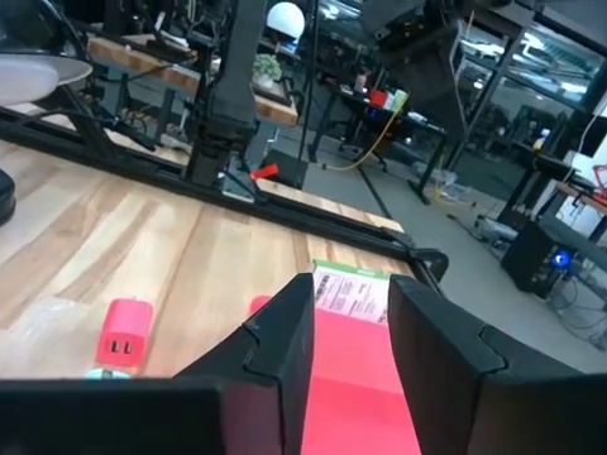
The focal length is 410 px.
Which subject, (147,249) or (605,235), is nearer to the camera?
(147,249)

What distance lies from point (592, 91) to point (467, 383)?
19.057 ft

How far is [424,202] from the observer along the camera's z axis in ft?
14.383

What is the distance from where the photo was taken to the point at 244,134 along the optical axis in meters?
0.601

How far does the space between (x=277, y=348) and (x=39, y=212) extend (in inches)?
19.02

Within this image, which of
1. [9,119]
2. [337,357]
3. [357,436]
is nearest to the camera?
[357,436]

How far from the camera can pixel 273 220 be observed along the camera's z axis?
25.53 inches

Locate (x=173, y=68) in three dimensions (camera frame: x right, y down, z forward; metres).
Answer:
(-0.475, -0.584, 1.521)

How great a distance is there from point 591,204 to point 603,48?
2496mm

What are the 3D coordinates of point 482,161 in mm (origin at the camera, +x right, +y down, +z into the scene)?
(2143, -796, 4817)

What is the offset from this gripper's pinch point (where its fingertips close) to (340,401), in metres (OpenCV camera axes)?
(0.019, 0.138, 0.260)

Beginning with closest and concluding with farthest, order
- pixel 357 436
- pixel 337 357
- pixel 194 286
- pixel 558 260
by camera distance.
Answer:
pixel 357 436 → pixel 337 357 → pixel 194 286 → pixel 558 260

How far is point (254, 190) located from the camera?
0.660 m

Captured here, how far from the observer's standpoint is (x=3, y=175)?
0.447 metres

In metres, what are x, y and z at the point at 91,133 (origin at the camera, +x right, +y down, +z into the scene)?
(-0.294, -0.131, 0.579)

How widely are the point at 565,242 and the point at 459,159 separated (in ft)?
6.764

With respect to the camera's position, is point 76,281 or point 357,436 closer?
point 357,436

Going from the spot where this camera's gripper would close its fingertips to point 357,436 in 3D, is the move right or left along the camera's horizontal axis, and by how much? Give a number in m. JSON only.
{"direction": "right", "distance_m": 0.030}

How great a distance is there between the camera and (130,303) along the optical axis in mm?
336

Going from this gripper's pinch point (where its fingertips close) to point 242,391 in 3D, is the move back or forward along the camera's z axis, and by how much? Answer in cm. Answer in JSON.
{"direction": "back", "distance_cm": 6.8}

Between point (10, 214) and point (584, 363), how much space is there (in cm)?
295.5

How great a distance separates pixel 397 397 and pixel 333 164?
398.9cm

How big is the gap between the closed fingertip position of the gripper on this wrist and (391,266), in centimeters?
56.9

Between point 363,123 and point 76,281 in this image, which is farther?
point 363,123

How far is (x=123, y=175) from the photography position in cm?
60.5

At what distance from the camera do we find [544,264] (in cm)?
303.3

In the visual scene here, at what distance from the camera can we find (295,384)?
2.87 inches
